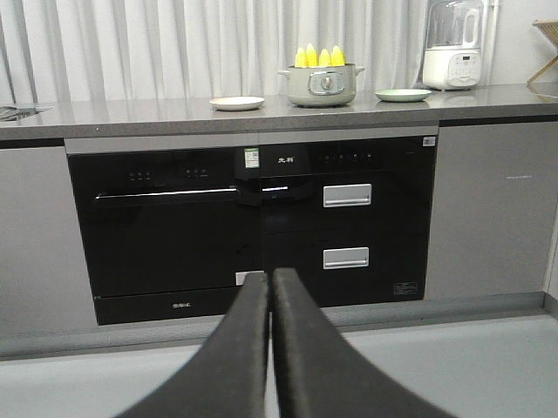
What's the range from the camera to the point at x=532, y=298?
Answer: Approx. 1686 millimeters.
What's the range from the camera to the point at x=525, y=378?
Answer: Approx. 1384 millimeters.
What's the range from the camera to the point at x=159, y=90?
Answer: Approx. 1929 millimeters.
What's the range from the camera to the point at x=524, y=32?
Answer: Approx. 1967 millimeters.
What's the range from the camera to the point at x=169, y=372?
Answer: Approx. 1464 millimeters.
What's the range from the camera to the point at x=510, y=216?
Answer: Approx. 1545 millimeters.
